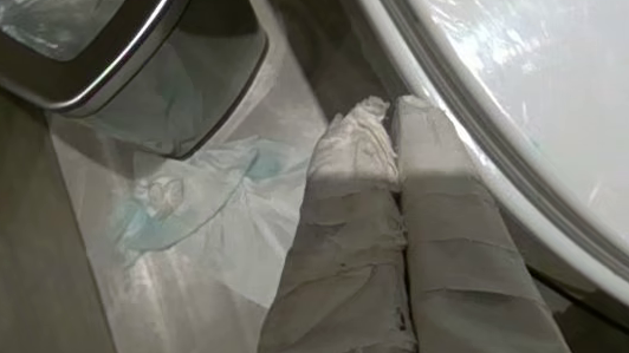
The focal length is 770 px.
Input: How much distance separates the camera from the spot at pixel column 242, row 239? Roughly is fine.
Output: 744 millimeters.
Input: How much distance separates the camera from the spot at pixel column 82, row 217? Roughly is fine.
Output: 755 millimeters.
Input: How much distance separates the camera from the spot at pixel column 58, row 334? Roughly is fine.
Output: 634 millimeters.
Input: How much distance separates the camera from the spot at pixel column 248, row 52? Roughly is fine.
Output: 713 millimeters.
